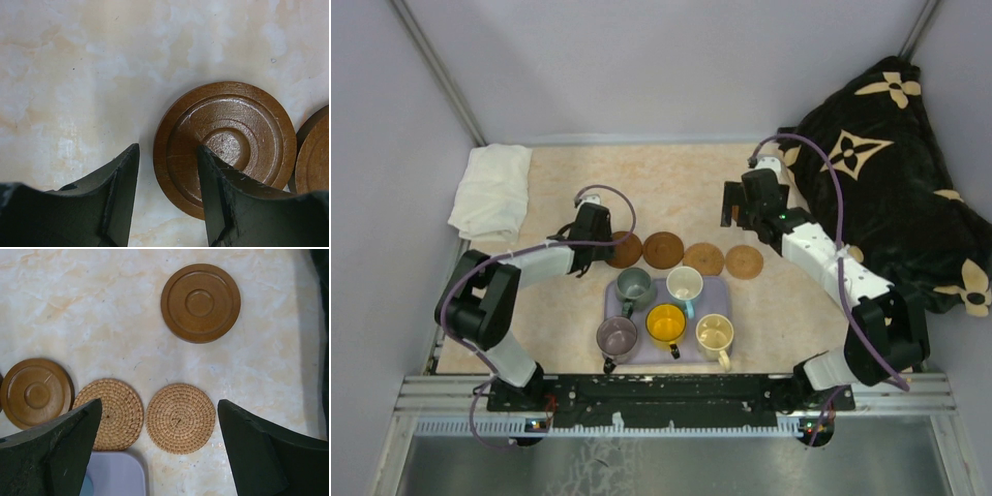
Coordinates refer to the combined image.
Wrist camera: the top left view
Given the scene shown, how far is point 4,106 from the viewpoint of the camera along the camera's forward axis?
146 millimetres

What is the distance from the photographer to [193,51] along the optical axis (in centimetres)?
14.7

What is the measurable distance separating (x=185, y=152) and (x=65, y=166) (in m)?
0.094

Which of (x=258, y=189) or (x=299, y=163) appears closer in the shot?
(x=258, y=189)

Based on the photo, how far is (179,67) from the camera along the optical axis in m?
0.149

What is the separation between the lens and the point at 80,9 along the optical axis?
0.139 metres

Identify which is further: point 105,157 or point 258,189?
point 105,157

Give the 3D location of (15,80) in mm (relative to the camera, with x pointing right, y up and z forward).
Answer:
(-110, 31, 144)

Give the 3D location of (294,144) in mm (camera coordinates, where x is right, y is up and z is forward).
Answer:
(97, -16, 151)

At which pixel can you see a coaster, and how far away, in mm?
[242, 123], 150 mm

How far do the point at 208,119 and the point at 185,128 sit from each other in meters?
0.019

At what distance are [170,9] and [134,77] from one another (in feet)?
0.179

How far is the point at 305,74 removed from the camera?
154 millimetres

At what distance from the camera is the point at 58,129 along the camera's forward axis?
151 mm

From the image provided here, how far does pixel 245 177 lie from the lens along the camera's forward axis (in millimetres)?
86

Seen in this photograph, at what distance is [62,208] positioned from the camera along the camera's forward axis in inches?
1.89

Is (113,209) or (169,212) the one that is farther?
(169,212)

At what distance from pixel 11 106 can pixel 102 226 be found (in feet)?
0.426
